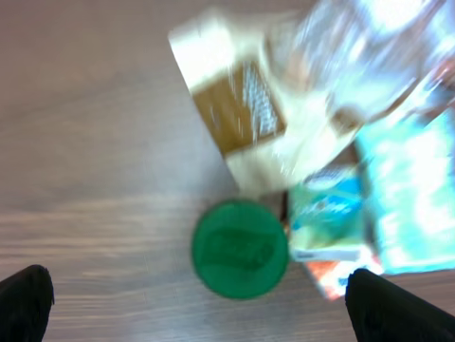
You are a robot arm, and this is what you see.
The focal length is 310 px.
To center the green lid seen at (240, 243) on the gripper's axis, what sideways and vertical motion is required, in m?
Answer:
Right by 0.025 meters, down by 0.058 meters.
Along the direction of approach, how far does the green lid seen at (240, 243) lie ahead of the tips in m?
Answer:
0.093 meters.
